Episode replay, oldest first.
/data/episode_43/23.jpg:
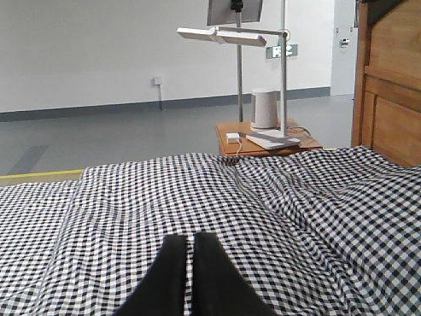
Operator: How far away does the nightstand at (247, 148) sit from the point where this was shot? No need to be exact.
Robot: 173 centimetres
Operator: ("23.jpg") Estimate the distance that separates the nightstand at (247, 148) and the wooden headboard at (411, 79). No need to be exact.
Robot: 67 centimetres
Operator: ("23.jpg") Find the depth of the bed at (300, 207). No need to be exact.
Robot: 105 centimetres
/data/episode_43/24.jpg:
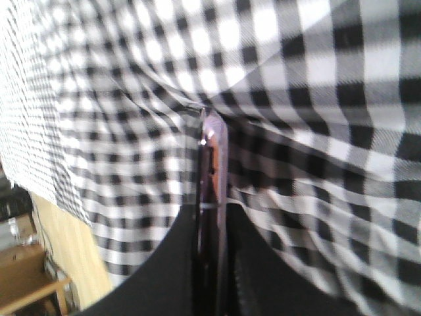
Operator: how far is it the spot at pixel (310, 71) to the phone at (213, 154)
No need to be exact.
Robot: 5 centimetres
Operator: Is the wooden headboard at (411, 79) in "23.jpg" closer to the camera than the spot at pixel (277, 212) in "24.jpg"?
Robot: nope
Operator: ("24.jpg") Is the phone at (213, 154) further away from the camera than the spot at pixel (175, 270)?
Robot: yep
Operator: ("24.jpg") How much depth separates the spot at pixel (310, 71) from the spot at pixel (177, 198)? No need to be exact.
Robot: 15 centimetres
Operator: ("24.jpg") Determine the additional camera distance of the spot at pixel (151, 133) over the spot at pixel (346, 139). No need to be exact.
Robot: 14 centimetres
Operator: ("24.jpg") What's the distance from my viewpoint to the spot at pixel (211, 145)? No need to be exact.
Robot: 12 centimetres
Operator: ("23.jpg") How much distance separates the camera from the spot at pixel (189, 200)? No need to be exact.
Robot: 109 centimetres
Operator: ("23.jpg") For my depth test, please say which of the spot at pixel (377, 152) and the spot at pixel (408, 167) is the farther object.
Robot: the spot at pixel (377, 152)
